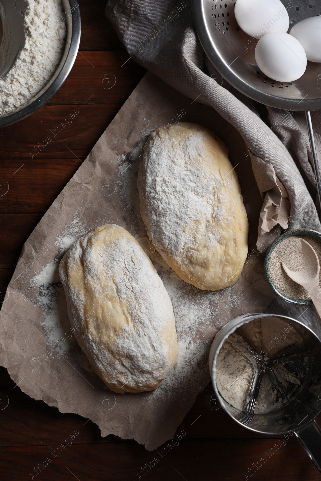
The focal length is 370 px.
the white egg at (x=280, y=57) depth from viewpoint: 37.9cm
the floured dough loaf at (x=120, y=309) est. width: 11.2cm
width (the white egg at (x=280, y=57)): 4.8cm
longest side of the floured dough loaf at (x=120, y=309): 19.2cm
